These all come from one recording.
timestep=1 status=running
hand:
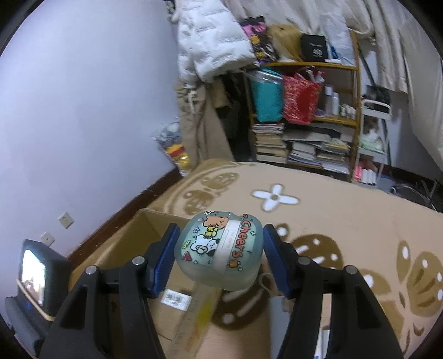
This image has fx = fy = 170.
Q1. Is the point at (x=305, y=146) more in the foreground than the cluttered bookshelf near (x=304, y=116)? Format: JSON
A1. {"value": false}

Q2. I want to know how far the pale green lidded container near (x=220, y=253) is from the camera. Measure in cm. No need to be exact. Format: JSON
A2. {"value_cm": 9}

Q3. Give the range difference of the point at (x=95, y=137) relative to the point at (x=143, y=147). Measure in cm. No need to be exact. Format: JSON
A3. {"value_cm": -29}

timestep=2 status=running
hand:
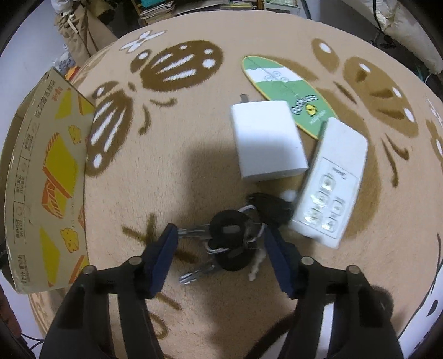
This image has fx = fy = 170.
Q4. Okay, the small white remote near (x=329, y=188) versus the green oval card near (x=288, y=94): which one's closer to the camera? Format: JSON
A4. {"value": "small white remote"}

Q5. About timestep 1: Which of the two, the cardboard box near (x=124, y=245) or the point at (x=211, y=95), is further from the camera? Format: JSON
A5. {"value": "point at (x=211, y=95)"}

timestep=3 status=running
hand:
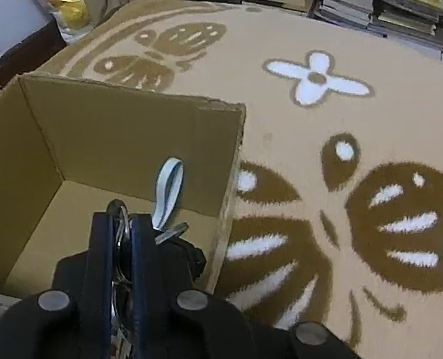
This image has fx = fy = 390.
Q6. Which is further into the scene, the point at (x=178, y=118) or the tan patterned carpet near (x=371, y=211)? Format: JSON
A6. {"value": "tan patterned carpet near (x=371, y=211)"}

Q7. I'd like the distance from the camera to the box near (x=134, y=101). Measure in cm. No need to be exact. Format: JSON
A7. {"value_cm": 20}

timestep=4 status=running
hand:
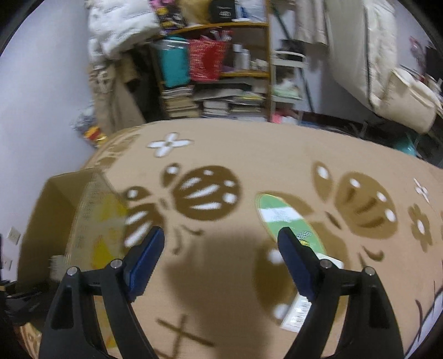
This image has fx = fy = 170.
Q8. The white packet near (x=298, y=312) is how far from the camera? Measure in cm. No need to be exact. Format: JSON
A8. {"value_cm": 14}

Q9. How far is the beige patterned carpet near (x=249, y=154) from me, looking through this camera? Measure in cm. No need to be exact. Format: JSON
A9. {"value_cm": 33}

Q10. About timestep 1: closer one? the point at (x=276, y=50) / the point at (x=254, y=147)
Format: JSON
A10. {"value": "point at (x=276, y=50)"}

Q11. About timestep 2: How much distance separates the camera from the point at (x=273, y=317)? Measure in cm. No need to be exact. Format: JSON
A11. {"value_cm": 11}

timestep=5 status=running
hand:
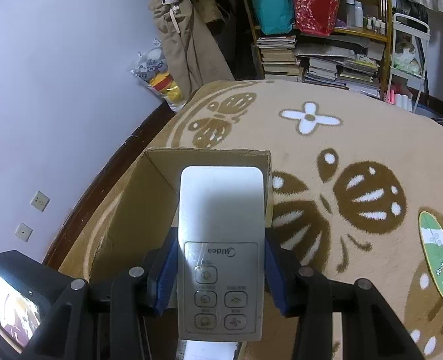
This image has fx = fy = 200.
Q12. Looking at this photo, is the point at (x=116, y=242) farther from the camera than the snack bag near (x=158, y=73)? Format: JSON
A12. {"value": false}

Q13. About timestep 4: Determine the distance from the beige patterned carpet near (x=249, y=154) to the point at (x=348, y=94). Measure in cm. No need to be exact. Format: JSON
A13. {"value_cm": 130}

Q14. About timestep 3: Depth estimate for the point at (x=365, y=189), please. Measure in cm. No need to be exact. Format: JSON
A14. {"value_cm": 29}

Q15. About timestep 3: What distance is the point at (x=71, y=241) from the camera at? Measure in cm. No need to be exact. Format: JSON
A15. {"value_cm": 26}

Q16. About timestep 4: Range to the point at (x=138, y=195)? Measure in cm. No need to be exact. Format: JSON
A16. {"value_cm": 29}

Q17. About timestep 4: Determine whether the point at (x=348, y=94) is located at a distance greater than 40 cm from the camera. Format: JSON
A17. {"value": true}

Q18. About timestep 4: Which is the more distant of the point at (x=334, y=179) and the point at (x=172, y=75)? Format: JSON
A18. {"value": "point at (x=172, y=75)"}

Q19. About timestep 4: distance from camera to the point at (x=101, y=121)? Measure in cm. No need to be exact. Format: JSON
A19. {"value_cm": 86}

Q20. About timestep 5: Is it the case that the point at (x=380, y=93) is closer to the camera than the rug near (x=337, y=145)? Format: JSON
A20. {"value": false}

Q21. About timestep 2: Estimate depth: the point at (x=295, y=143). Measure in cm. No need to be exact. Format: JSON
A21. {"value_cm": 12}

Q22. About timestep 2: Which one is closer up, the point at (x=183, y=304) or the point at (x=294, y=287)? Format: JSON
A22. {"value": "point at (x=294, y=287)"}

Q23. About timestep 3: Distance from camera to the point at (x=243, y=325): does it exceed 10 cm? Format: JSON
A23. {"value": false}

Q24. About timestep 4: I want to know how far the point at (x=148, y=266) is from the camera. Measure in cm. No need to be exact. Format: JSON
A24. {"value_cm": 8}

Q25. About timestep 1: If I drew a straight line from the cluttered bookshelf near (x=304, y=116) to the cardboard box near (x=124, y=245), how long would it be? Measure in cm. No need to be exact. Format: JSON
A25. {"value_cm": 92}

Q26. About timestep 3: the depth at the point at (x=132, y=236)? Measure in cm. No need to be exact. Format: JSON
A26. {"value_cm": 11}

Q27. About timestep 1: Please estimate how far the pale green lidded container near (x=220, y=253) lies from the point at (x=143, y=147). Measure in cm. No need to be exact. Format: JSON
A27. {"value_cm": 118}

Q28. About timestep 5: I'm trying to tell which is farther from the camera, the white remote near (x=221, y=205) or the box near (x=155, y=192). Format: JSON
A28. {"value": "box"}

